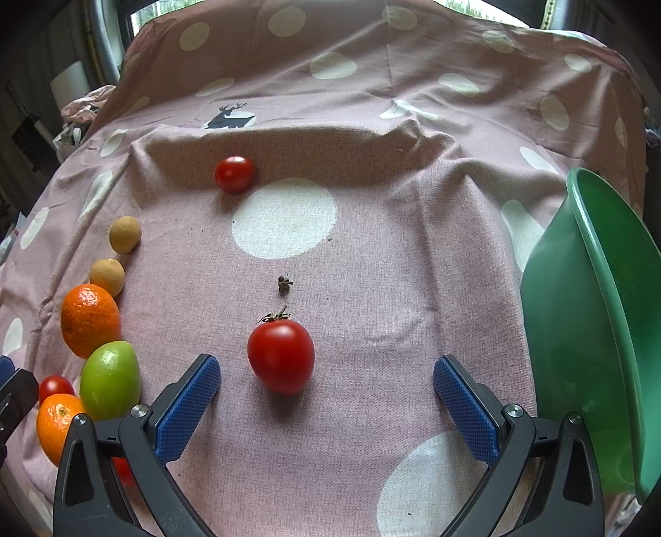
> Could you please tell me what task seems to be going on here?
Picking up or sorting produce
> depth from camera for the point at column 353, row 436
3.6 inches.
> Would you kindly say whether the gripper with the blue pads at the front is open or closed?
Open
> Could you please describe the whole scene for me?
A pink cloth with pale polka dots and a dark deer motif is spread over a surface, with various round fruits and tomatoes lying on it, mostly along the left side. A green plastic tub stands on the right, and dark gripper parts with blue textured pads reach in from the bottom. There is a bright window at the back.
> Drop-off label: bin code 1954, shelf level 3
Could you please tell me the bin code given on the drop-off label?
1954
